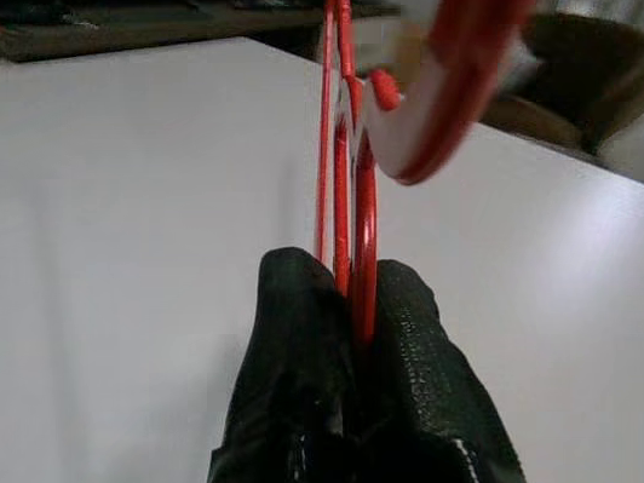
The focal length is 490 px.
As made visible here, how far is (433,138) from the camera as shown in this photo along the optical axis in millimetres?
64

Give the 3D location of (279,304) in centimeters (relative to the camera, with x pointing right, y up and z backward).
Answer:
(-0.6, -0.9, -7.2)

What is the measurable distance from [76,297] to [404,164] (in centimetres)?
22.9

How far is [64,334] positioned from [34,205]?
11.6 centimetres

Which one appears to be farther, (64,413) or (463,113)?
(64,413)

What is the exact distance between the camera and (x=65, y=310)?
0.237 m

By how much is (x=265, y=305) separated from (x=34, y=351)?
0.192m

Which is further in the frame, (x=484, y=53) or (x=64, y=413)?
(x=64, y=413)

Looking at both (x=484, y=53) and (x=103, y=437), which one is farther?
(x=103, y=437)

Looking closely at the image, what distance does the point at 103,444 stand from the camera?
19.0 centimetres

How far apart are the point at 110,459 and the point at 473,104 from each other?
190 millimetres

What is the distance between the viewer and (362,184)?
0.257ft

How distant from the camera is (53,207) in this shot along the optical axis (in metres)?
0.301

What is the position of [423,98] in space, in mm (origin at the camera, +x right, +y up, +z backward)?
(13, 18, -63)

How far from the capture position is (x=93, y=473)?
0.181 metres

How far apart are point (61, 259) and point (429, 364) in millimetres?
256

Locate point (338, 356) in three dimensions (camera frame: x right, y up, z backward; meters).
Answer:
(0.002, -0.015, -0.066)

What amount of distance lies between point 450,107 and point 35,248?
273 mm

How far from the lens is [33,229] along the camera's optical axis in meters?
0.280

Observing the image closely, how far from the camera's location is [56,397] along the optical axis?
20.1cm

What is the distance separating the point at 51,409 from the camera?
19.7cm
